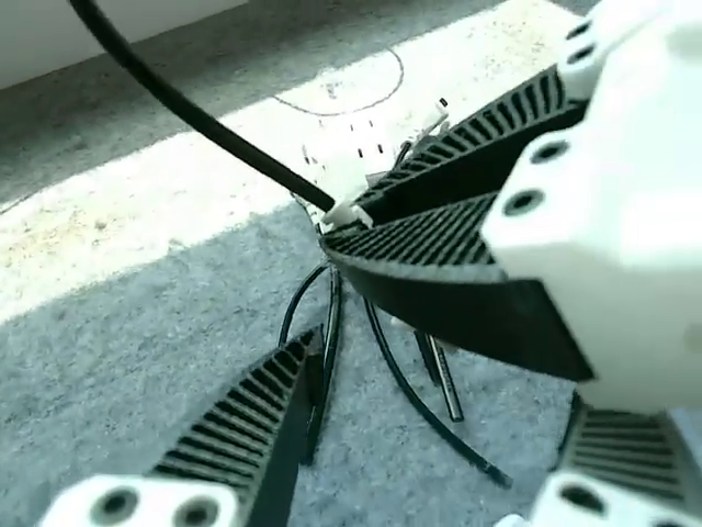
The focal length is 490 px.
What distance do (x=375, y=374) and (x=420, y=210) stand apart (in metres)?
0.122

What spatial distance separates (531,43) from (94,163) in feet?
1.051

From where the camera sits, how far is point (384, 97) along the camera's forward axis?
1.134ft

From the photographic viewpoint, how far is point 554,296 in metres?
0.068

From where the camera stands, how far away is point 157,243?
0.284 metres

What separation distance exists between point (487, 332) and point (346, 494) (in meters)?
0.146

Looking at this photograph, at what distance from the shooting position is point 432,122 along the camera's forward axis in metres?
0.303

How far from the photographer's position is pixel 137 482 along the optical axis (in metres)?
0.075

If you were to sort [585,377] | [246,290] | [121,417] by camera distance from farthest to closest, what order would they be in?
[246,290], [121,417], [585,377]

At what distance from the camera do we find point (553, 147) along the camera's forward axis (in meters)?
0.076

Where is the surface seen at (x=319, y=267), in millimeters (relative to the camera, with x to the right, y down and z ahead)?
(-17, 2, 265)

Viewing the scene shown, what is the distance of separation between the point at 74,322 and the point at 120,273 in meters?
0.034

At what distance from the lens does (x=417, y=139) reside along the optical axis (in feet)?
0.981

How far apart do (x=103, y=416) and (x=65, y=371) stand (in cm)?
3.5

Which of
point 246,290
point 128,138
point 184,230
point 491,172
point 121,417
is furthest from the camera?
point 128,138

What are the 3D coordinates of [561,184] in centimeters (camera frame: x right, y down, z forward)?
(2.9, -1.1, 6.8)

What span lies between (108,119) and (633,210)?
0.374 metres

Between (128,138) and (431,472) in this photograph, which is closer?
(431,472)

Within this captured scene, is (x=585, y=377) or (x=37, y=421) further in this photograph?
(x=37, y=421)

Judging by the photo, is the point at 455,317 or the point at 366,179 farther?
the point at 366,179

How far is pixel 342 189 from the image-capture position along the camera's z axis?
9.94 inches

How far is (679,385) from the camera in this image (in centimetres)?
6.7

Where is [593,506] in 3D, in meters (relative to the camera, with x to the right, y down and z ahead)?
(0.035, 0.035, 0.072)
